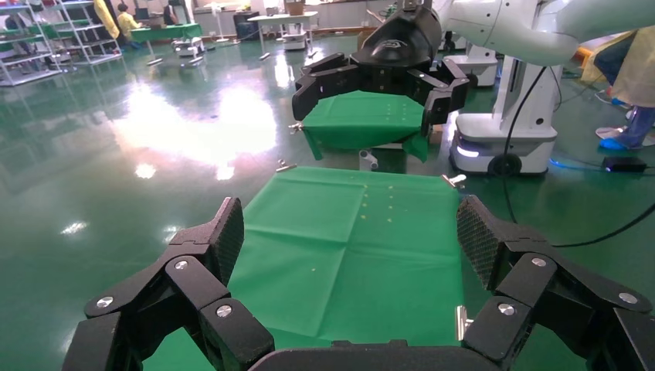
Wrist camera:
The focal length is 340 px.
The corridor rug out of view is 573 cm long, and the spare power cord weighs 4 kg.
### Check whether the distance from the camera to the cloth at 348,233 is below 50 cm. Answer yes or no.
no

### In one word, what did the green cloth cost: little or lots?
Unknown

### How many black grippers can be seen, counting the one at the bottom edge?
There are two black grippers in view.

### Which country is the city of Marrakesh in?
Marrakesh is in Morocco.

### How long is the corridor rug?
The corridor rug is 573 cm long.

### Report the depth value at point 353,290.
~70 cm

### depth check: point 479,57 beyond point 329,338? Answer yes or no.
yes

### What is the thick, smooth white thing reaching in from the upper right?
A robot arm.

